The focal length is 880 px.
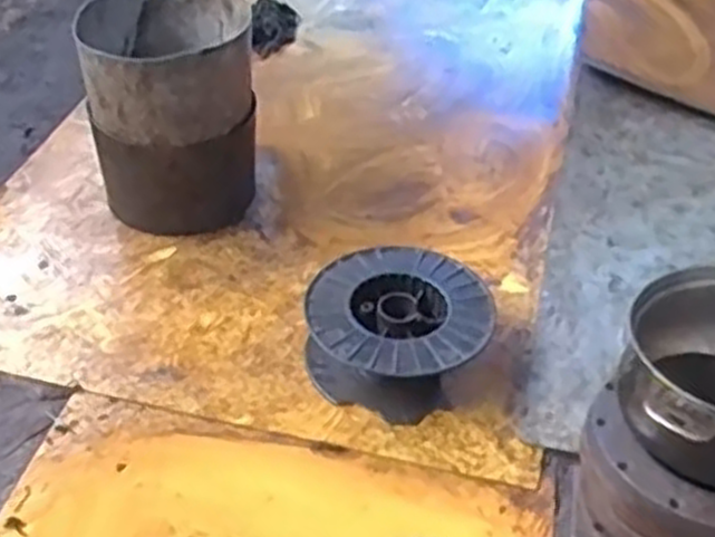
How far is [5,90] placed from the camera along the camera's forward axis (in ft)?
6.404

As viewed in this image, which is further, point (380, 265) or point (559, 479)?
point (380, 265)

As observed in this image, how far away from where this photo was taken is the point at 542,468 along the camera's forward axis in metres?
1.093

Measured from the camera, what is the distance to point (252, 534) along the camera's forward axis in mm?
1032

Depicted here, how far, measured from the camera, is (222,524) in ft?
3.413

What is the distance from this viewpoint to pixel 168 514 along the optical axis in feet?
3.457

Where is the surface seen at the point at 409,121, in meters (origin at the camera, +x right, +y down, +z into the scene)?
(0.095, -0.275, 1.686)

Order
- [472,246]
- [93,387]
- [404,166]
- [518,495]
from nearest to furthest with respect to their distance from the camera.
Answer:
[518,495]
[93,387]
[472,246]
[404,166]

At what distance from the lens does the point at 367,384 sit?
1.180m

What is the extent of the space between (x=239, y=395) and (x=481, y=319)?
340mm

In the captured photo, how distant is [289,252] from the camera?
1.419 m

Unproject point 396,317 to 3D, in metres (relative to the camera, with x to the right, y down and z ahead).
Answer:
(0.051, 0.067, 1.194)

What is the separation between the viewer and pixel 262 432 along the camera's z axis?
45.32 inches

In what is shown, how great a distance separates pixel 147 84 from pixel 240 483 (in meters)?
0.608

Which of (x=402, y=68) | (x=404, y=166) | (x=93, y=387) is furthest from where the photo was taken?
(x=402, y=68)

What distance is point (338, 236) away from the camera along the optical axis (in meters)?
1.442

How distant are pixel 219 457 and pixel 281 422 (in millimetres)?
95

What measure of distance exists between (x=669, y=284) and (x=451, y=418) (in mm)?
332

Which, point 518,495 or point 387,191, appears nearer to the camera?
point 518,495

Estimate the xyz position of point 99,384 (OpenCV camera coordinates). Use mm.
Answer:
(-366, 165, 1218)

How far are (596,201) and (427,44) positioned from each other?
2.134 ft

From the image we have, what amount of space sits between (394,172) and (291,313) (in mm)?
389

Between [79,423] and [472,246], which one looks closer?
[79,423]
